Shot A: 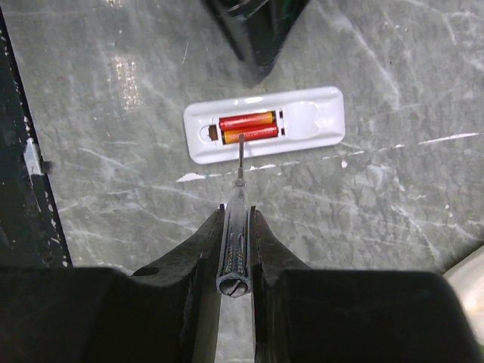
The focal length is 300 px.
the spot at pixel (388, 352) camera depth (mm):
29
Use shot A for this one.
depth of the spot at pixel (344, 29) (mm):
251
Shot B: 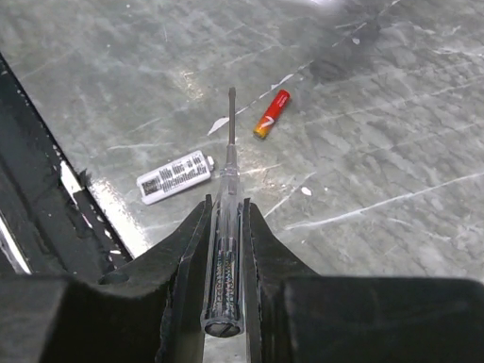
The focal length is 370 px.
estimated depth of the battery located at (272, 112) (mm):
294
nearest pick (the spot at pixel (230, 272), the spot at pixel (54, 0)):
spot at pixel (230, 272)
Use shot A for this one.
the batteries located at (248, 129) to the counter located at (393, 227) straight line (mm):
178
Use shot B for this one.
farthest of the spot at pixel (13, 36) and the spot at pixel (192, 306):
spot at pixel (13, 36)
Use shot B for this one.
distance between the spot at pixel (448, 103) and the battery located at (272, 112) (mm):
145
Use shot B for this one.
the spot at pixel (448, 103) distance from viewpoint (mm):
299
